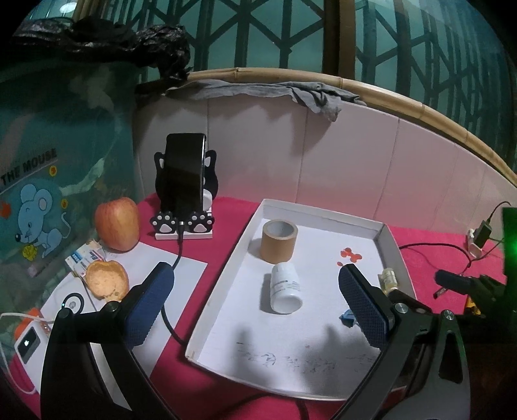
the apple located at (x=117, y=225) → the dried peel located at (x=105, y=281) length (cm)	9
the tape roll camera range (cm)	27
nearer of the cat stand and the dried peel	dried peel
the tape roll width estimate (cm)	5
the pill bottle/the apple farther from lens	apple
